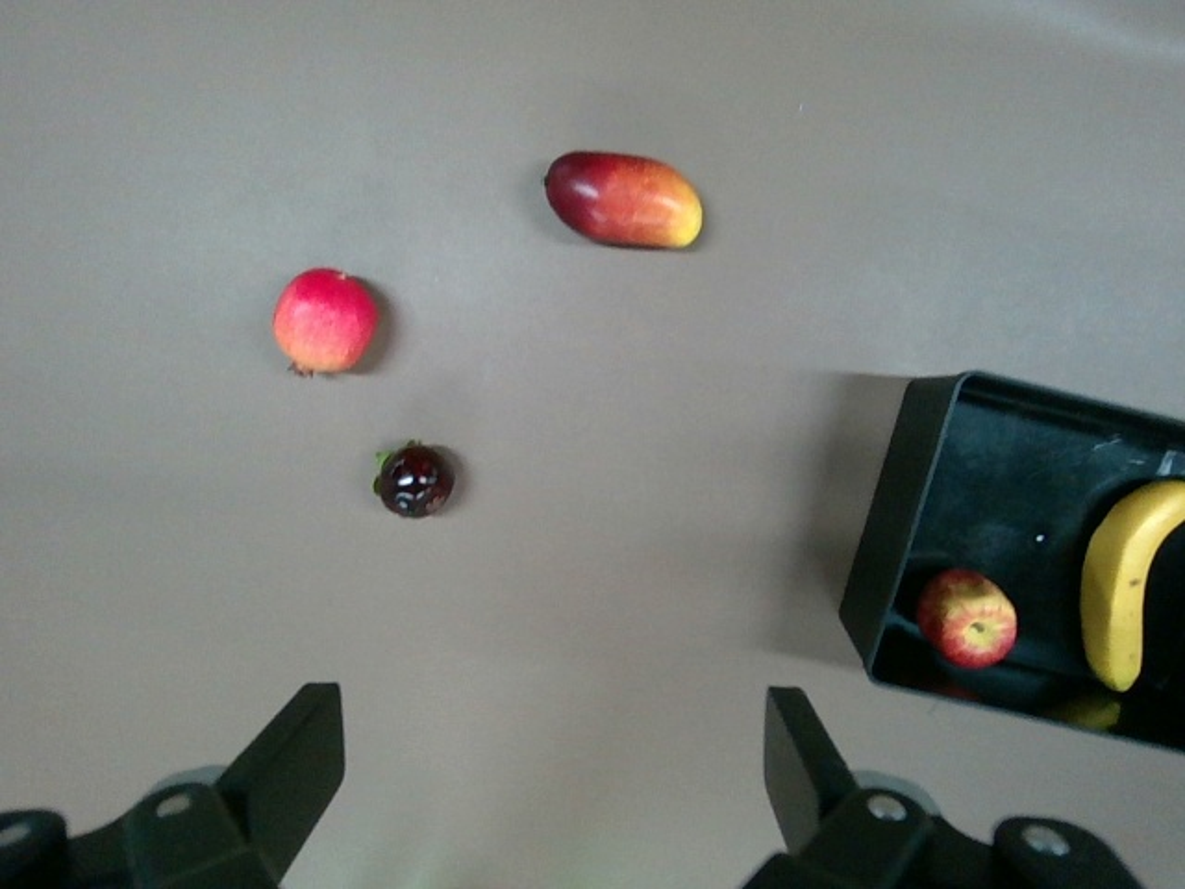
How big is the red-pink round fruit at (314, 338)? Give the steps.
Physical size: about 8.6 cm
Edges: (297, 373), (347, 274)
Size in the image = sqrt((347 - 297)^2 + (373 - 274)^2) = 111 px
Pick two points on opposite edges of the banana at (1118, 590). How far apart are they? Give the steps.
Physical size: about 16.7 cm
Edges: (1094, 673), (1151, 482)
Size in the image = sqrt((1151 - 1094)^2 + (673 - 482)^2) = 199 px
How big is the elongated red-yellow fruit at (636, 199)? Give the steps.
Physical size: about 11.6 cm
Edges: (547, 194), (701, 204)
Size in the image = sqrt((701 - 547)^2 + (204 - 194)^2) = 154 px
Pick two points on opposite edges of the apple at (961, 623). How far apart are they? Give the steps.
Physical size: about 6.7 cm
Edges: (937, 648), (997, 588)
Size in the image = sqrt((997 - 937)^2 + (648 - 588)^2) = 85 px
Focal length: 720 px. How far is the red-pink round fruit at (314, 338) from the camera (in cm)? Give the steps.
Depth = focal length * physical size / size in the image = 720 * 8.6 / 111 = 55.8 cm
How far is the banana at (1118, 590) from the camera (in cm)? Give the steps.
Depth = focal length * physical size / size in the image = 720 * 16.7 / 199 = 60.4 cm
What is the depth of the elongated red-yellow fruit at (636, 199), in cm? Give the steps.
Depth = focal length * physical size / size in the image = 720 * 11.6 / 154 = 54.2 cm
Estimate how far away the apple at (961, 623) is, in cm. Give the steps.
Depth = focal length * physical size / size in the image = 720 * 6.7 / 85 = 56.8 cm
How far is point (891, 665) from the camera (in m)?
0.57
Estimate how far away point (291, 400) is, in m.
0.61
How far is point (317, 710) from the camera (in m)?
0.14
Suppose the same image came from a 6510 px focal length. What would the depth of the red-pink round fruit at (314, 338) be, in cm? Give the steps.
Depth = focal length * physical size / size in the image = 6510 * 8.6 / 111 = 504.4 cm
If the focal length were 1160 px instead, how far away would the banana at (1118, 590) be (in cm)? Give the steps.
Depth = focal length * physical size / size in the image = 1160 * 16.7 / 199 = 97.3 cm
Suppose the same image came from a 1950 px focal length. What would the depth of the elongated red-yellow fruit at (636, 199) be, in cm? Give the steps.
Depth = focal length * physical size / size in the image = 1950 * 11.6 / 154 = 146.9 cm
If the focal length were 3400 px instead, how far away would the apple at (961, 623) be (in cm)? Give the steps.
Depth = focal length * physical size / size in the image = 3400 * 6.7 / 85 = 268.0 cm
